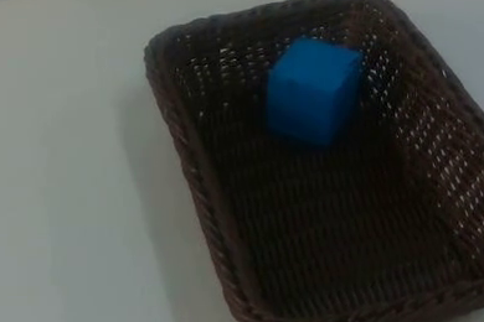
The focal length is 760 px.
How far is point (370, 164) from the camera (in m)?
0.544
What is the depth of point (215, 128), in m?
0.575
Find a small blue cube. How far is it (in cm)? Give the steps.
Pixel: (313, 79)
Edges: (300, 140), (323, 43)
Span in pixels = √((323 - 300)² + (140 - 43)²) = 100 px
Real span ≈ 6.9 cm
Depth = focal length × real span / span in pixels = 760 × 6.9 / 100 = 52.4 cm
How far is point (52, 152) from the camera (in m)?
0.582
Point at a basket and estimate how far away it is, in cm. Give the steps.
Pixel: (407, 227)
Edges: (197, 214), (483, 115)
Span in pixels = √((483 - 197)² + (214 - 115)²) = 303 px
Real span ≈ 19.4 cm
Depth = focal length × real span / span in pixels = 760 × 19.4 / 303 = 48.7 cm
